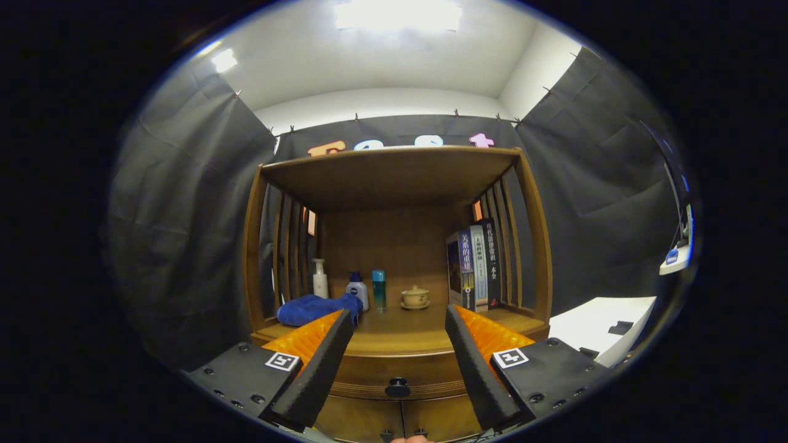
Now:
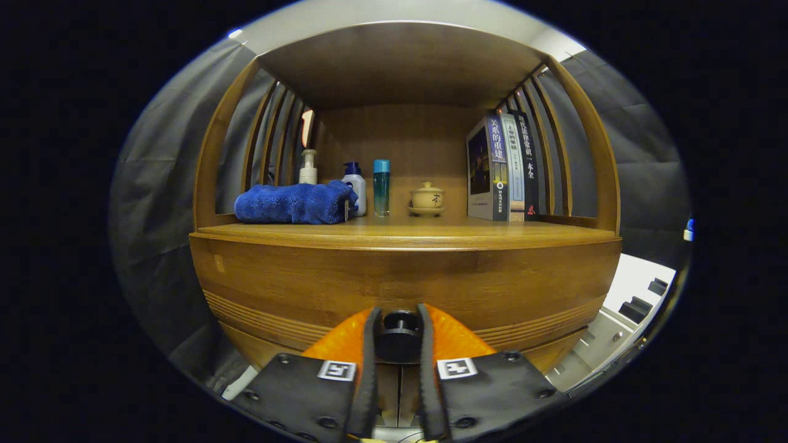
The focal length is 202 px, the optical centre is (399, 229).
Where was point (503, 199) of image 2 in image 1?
[470, 299]
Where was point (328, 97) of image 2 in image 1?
[328, 205]
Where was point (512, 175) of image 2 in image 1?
[477, 280]
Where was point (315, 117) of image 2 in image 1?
[318, 219]
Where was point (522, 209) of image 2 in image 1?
[486, 303]
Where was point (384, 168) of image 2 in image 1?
[381, 278]
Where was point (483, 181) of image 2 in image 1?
[457, 284]
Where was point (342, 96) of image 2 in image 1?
[340, 204]
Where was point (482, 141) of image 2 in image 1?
[456, 251]
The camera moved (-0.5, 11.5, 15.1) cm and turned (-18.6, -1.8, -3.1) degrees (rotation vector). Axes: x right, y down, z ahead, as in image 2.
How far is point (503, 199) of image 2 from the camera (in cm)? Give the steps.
In image 1: (470, 299)
Lens distortion: too large to triangulate
Depth ≈ 32.6 cm
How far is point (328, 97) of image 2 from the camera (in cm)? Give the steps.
In image 1: (328, 205)
Lens distortion: too large to triangulate
Depth ≈ 40.2 cm
